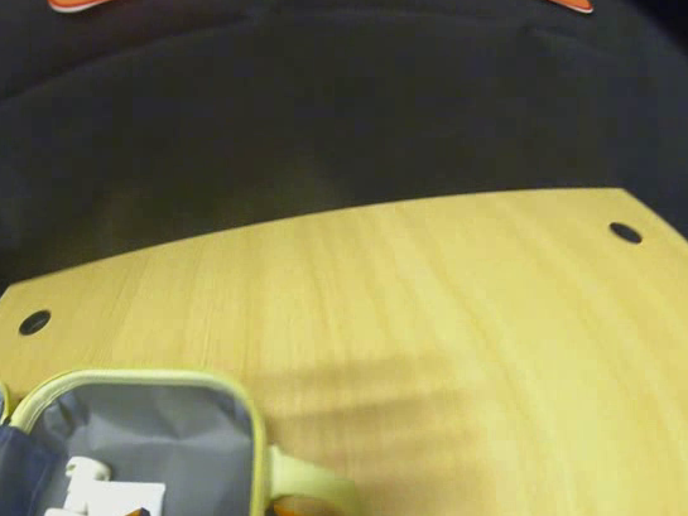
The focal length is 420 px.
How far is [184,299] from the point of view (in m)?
0.422

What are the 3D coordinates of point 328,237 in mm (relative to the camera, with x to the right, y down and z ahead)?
(-18, -28, 499)

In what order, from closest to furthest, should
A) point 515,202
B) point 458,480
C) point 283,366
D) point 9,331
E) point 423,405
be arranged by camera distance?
point 458,480, point 423,405, point 283,366, point 9,331, point 515,202

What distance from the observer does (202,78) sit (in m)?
0.360

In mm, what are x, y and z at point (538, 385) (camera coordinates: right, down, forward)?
(172, 102, 296)

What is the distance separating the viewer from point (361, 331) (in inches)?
14.27

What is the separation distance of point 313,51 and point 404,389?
363mm

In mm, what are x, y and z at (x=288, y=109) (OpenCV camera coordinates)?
(-45, -183, 408)

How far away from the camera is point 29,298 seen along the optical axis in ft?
1.506

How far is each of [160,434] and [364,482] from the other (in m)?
0.165

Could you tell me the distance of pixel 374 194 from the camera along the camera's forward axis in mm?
513

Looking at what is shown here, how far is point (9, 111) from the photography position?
12.15 inches

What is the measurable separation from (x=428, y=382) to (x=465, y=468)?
0.086 metres

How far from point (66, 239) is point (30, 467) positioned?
1.236 feet

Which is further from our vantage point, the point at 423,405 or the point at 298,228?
the point at 298,228

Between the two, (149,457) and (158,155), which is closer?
(149,457)

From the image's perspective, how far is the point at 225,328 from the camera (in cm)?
37.9

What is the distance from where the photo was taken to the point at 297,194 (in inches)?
19.34

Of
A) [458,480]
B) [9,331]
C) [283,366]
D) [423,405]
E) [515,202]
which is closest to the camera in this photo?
[458,480]

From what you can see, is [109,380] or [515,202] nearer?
[109,380]

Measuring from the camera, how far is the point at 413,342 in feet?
1.135

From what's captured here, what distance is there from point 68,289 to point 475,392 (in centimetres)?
52.4

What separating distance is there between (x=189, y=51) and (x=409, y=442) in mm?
432
